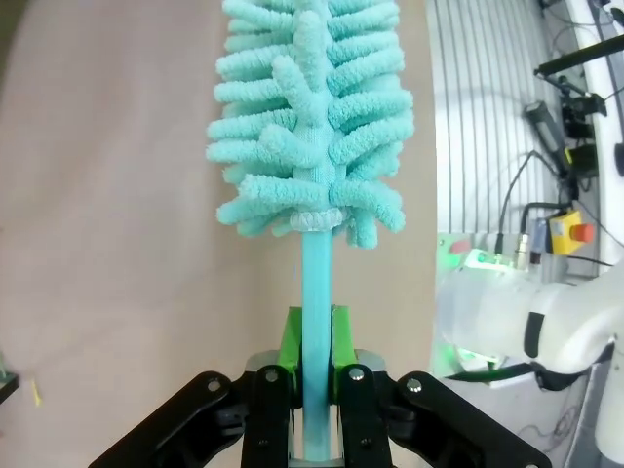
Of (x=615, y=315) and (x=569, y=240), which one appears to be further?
(x=569, y=240)

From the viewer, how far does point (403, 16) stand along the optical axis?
0.341m

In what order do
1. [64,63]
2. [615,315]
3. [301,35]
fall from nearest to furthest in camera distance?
[301,35]
[64,63]
[615,315]

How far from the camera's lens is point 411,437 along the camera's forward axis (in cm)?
9.4

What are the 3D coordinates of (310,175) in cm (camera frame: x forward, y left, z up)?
(10.6, 0.1, 1.9)

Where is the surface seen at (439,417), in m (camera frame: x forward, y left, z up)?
(0.085, -0.035, -0.049)

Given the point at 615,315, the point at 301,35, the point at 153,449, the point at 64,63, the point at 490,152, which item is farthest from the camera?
the point at 490,152

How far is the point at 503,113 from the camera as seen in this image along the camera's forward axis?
0.579 m

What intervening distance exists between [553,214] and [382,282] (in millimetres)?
520

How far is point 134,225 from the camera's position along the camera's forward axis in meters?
0.266

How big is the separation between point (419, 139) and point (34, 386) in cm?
45.6

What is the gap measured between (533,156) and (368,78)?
0.667 metres

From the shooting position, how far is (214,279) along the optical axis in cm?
29.0

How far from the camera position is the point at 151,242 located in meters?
0.272

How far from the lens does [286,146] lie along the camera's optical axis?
9.8 centimetres

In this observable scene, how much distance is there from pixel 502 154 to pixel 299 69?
23.69 inches

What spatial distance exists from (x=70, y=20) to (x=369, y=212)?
1.117 ft

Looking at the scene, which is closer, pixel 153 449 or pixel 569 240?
pixel 153 449

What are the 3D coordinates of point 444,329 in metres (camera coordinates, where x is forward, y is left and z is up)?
(0.524, -0.208, -0.142)

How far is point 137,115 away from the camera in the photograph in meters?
0.263

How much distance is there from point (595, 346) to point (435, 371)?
287 mm

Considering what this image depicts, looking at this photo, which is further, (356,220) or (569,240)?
(569,240)

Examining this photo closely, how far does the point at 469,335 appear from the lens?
47.9 cm
